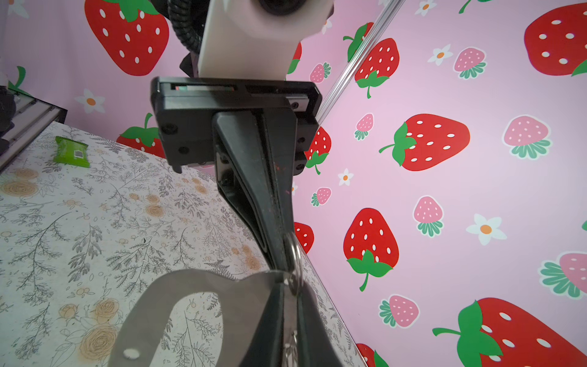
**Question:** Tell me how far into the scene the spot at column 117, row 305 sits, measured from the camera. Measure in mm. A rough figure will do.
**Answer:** About 305 mm.

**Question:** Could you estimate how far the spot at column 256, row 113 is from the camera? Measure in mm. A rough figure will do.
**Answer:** About 114 mm.

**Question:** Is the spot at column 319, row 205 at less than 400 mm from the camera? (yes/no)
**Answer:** No.

